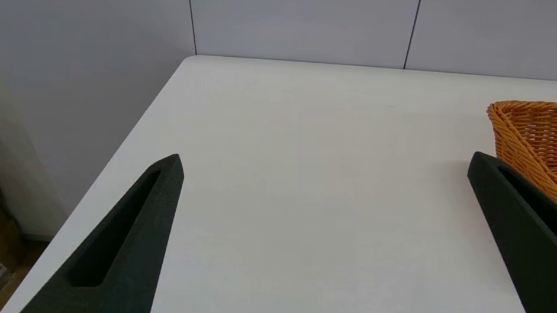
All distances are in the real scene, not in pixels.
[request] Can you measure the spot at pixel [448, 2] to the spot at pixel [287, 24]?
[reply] Between the spot at pixel [448, 2] and the spot at pixel [287, 24], the distance is 11.3 inches.
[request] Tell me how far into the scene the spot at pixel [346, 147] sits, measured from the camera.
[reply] Judging by eye, the spot at pixel [346, 147] is 20.5 inches from the camera.
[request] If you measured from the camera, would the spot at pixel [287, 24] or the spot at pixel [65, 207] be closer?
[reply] Comparing the spot at pixel [287, 24] and the spot at pixel [65, 207], the smaller distance from the camera belongs to the spot at pixel [287, 24].
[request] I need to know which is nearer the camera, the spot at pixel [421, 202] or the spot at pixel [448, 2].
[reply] Of the spot at pixel [448, 2] and the spot at pixel [421, 202], the one nearer the lens is the spot at pixel [421, 202].
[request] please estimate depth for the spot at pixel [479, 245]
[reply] The distance between the lens and the spot at pixel [479, 245] is 15.1 inches.
